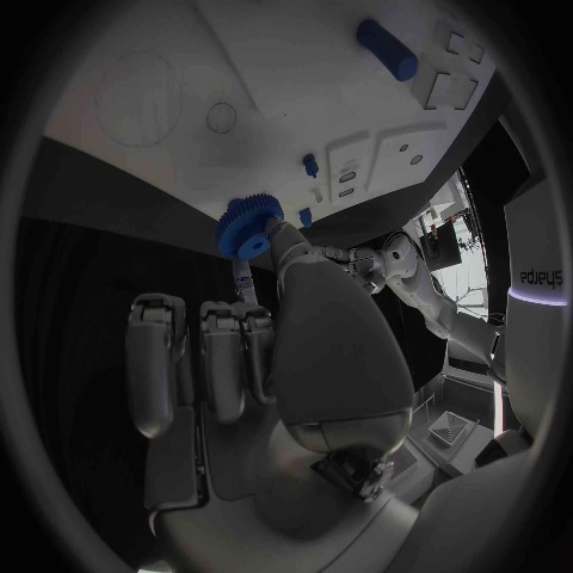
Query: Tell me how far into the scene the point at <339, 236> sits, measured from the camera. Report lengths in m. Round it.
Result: 0.47 meters
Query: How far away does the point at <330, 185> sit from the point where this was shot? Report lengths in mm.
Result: 204 millimeters
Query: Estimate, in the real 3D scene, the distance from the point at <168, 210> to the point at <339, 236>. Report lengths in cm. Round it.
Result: 45 centimeters
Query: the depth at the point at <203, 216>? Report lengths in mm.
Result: 198 millimeters
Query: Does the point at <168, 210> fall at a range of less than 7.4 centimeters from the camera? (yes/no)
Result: no
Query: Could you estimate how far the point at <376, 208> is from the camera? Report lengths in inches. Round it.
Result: 13 inches
